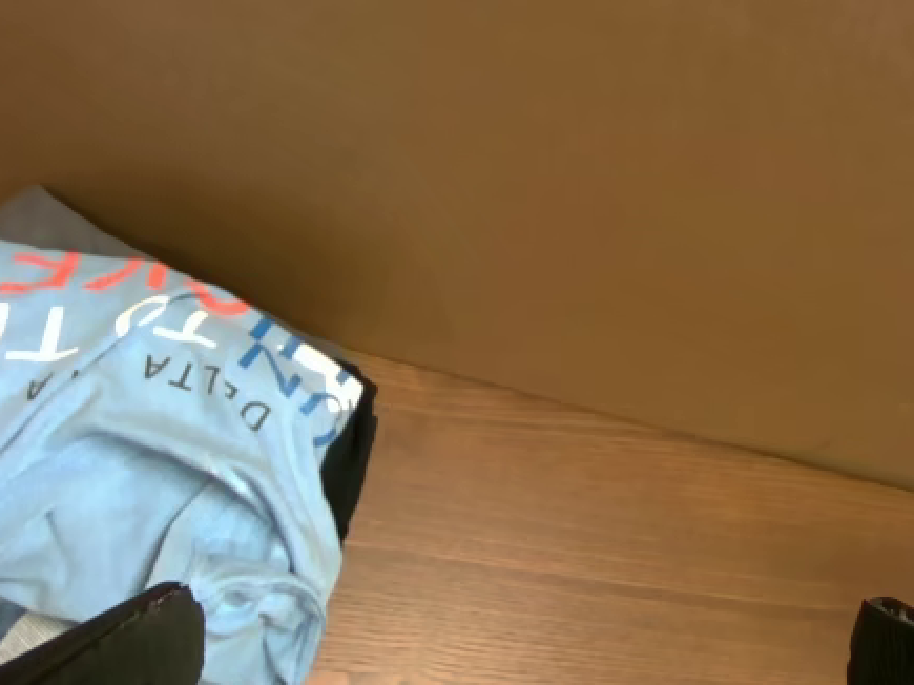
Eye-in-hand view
do i go right to grab the blue cloth at (x=99, y=417)? (yes/no) Answer: no
fingertips to the blue cloth at (x=99, y=417), forward component along the gripper's axis only? Round it. Answer: 20 cm
